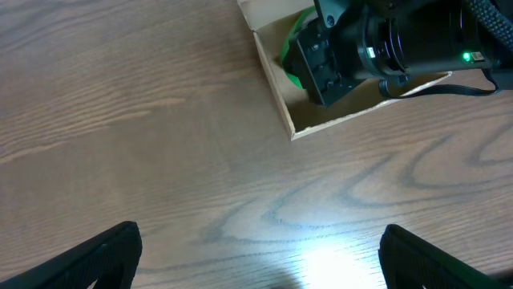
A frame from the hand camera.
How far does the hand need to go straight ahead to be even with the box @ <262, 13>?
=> approx. 30.1 centimetres
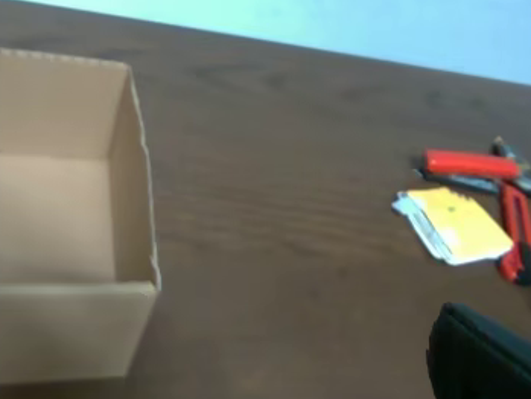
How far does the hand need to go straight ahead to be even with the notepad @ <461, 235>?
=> approx. 30.6 centimetres
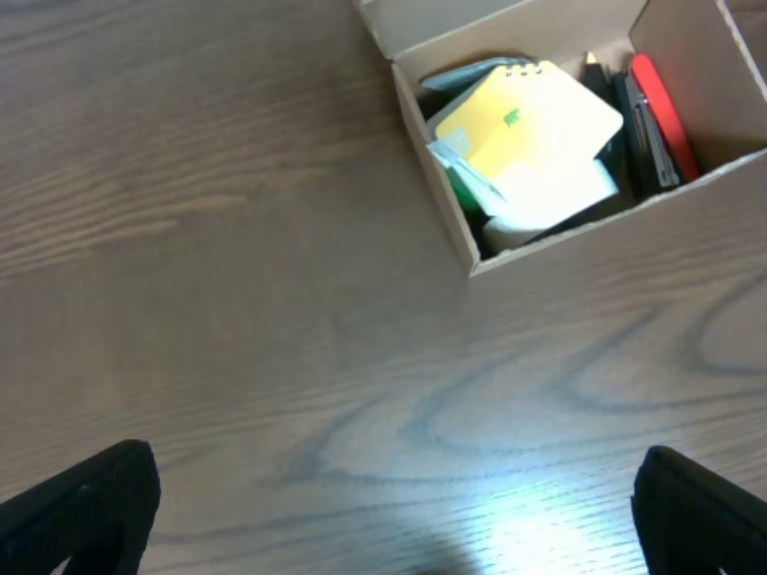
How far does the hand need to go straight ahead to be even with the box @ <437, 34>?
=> approx. 28.1 centimetres
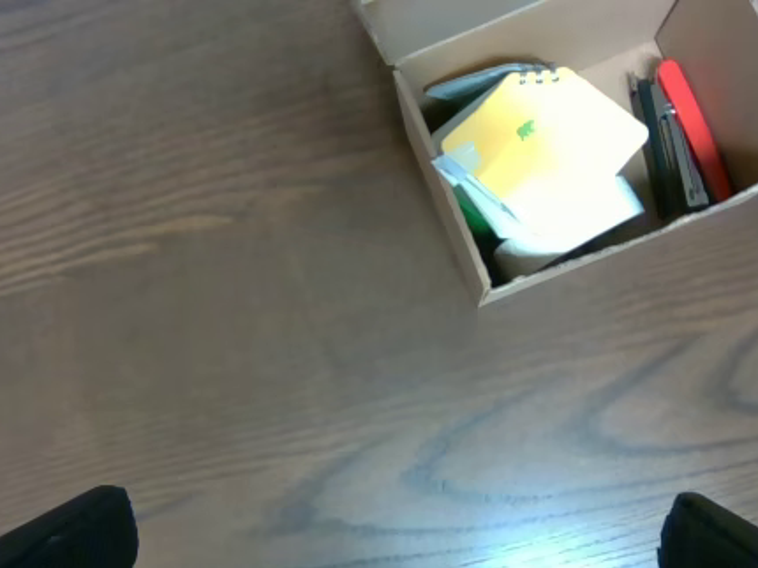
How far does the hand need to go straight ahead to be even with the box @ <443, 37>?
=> approx. 28.0 centimetres
